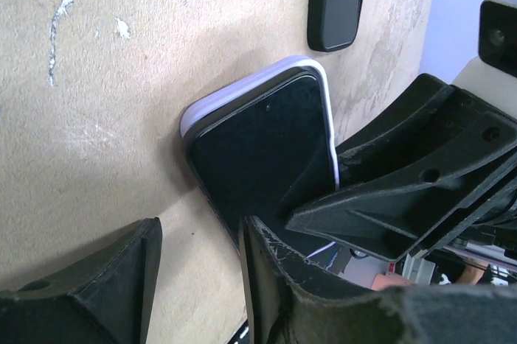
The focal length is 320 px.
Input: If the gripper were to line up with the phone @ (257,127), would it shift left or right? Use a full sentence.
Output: To grasp the phone @ (257,127), the jaws have to slide right.
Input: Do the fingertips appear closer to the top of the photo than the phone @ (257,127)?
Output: No.
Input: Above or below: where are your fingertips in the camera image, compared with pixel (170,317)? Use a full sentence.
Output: The fingertips appear above pixel (170,317) in the camera image.
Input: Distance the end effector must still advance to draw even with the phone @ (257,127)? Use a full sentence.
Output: The forward offset of the phone @ (257,127) from the gripper's fingertips along the tool axis is 34 mm.
